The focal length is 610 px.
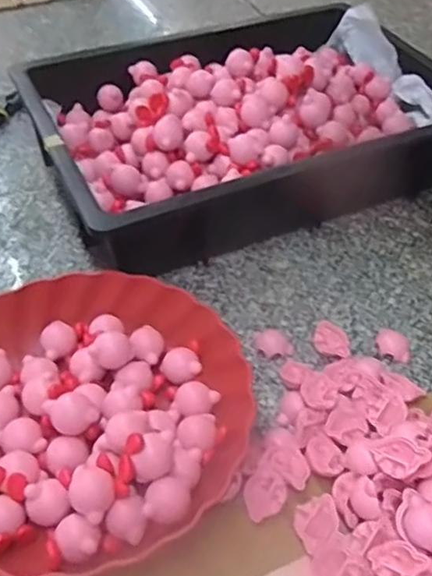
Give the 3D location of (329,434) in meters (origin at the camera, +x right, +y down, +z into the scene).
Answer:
(0.082, 0.106, 0.441)

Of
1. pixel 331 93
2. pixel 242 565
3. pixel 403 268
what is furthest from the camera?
pixel 331 93

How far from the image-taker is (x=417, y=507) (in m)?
0.387

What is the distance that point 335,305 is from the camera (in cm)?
55.3

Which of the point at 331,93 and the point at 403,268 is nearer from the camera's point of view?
the point at 403,268

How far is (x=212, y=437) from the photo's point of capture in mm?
443

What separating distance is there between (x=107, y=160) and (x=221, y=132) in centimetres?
11.6

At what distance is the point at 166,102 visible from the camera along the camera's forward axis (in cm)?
62.1

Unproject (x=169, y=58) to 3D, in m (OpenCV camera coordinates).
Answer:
(-0.055, -0.271, 0.723)

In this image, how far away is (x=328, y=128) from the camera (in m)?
0.606

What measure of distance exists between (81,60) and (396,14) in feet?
1.857

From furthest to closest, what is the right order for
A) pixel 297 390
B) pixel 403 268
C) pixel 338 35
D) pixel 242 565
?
pixel 338 35, pixel 403 268, pixel 297 390, pixel 242 565

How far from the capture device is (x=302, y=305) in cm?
55.3

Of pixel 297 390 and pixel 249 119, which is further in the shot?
pixel 249 119

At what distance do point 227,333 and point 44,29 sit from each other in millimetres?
694

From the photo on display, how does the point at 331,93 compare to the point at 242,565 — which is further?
the point at 331,93

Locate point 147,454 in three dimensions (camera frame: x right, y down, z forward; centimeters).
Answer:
(-4.4, 10.8, 39.7)

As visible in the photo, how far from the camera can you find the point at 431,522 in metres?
0.379

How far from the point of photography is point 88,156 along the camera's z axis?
637mm

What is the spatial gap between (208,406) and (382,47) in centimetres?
49.8

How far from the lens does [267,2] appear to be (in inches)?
40.25

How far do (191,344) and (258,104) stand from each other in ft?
0.871

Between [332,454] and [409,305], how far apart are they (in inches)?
7.33
